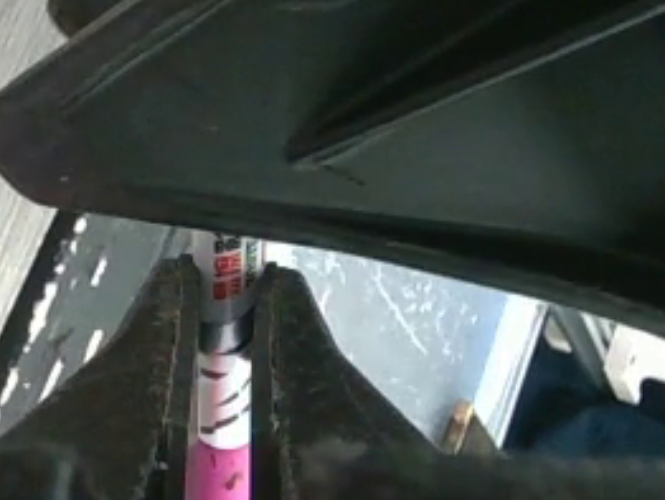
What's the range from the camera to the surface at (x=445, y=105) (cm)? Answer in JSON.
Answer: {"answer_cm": 10.3}
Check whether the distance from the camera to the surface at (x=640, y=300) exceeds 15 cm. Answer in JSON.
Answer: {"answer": false}
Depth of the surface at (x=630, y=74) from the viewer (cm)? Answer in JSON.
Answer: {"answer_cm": 10.2}
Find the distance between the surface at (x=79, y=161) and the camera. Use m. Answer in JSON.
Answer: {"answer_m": 0.110}
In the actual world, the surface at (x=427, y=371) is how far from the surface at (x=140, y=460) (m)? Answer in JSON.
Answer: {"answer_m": 0.529}
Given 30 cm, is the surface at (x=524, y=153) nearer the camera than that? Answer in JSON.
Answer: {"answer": true}
